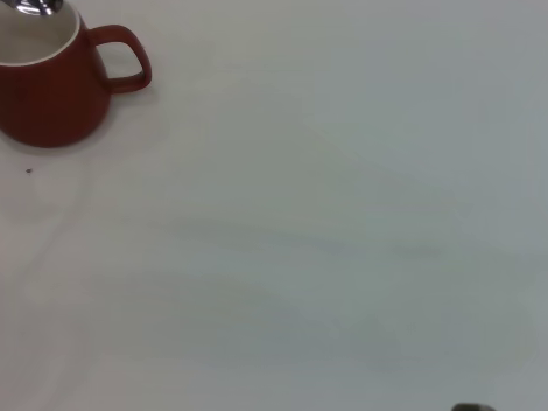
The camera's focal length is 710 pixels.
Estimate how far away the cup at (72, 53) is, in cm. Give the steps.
Physical span ≈ 10.2 cm
Endpoints: (72, 5), (72, 144)
Apparent span = 144 - 5 = 139 px
Depth = focal length · physical span / apparent span = 710 · 10.2 / 139 = 52.1 cm
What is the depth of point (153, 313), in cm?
49.6
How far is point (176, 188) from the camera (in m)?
0.549
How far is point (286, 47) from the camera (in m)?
0.631
